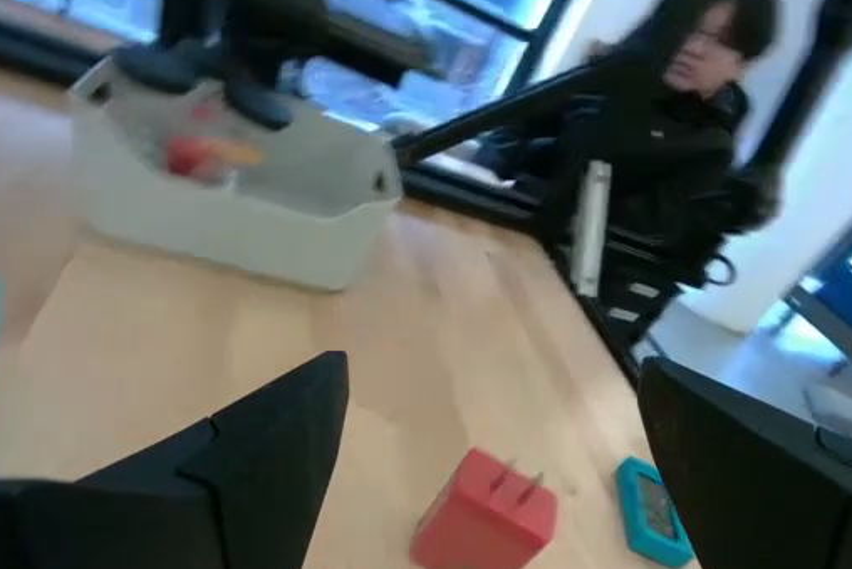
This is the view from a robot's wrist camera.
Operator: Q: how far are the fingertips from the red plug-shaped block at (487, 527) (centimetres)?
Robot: The red plug-shaped block at (487, 527) is 14.6 centimetres away.
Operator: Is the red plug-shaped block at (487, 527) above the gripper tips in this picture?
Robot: No.
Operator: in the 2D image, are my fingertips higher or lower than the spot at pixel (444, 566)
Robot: In the 2D image, the fingertips appear higher than the spot at pixel (444, 566).
